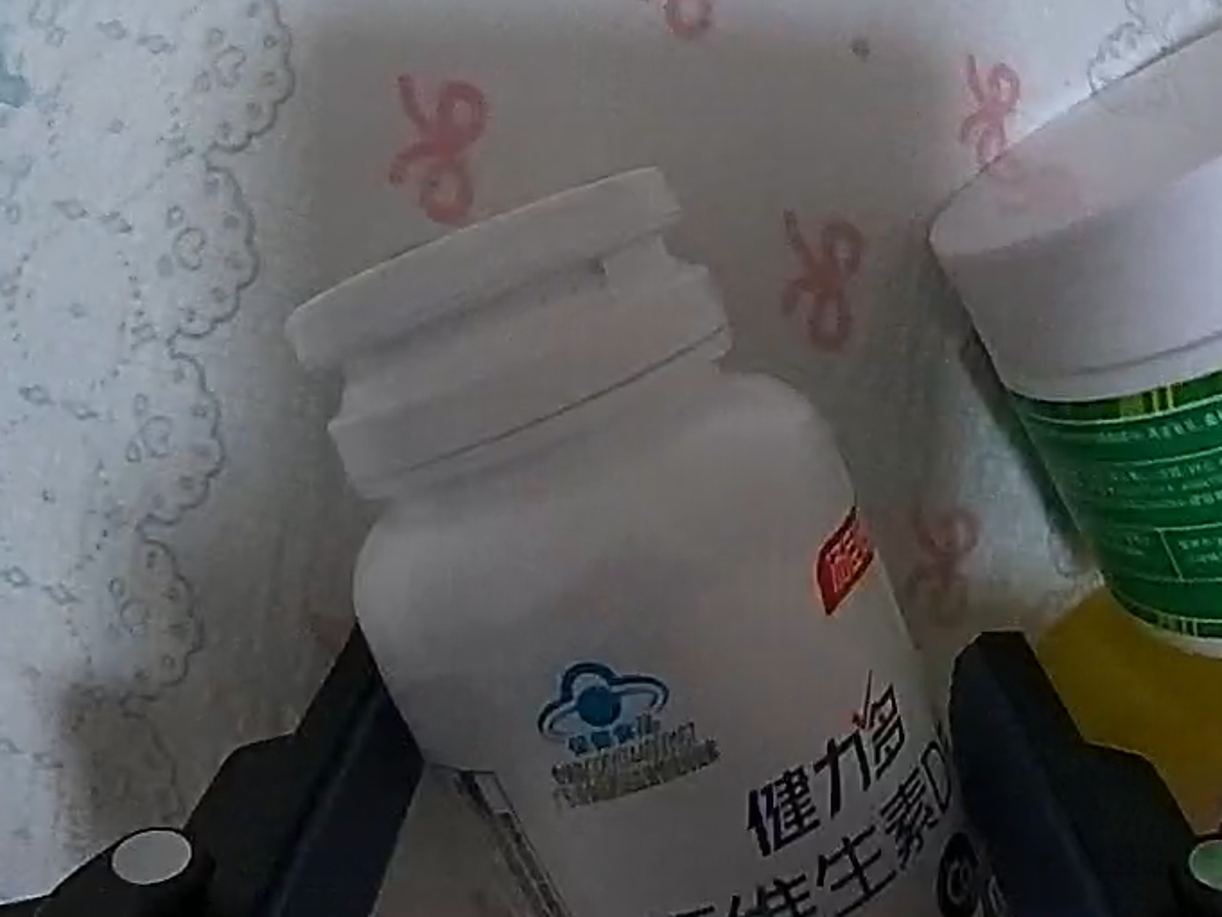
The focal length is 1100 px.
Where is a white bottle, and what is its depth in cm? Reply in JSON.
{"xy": [628, 612], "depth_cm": 8.0}
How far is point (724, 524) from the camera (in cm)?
8.3
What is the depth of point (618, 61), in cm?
12.0
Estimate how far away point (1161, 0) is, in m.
0.144
